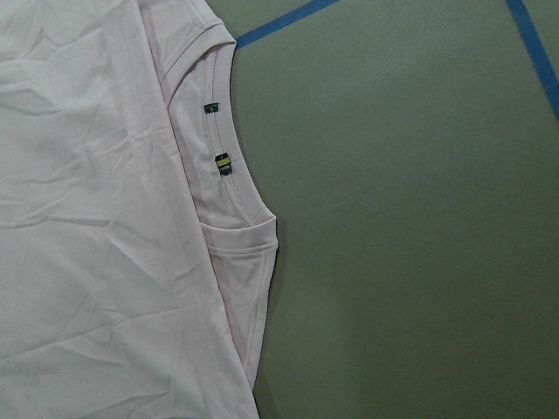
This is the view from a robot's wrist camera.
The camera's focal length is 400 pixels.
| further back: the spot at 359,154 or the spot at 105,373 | spot at 105,373 |
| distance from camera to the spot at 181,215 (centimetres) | 34.1 |
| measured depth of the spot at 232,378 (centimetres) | 31.9 |
